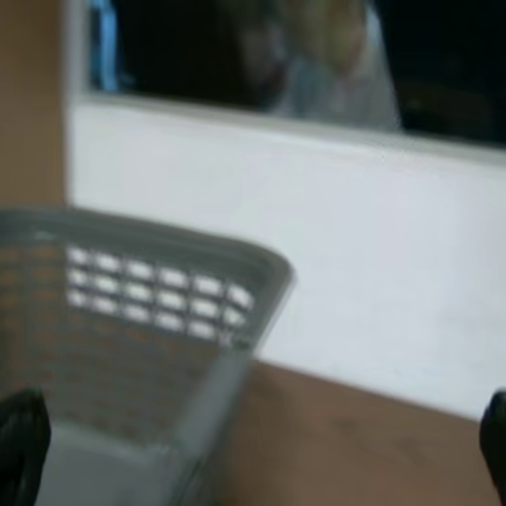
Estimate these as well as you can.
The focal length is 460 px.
I need to know whether the grey basket at (100, 308) is less than 11 inches from the hand's fingertips. (Y/N) Answer: N.
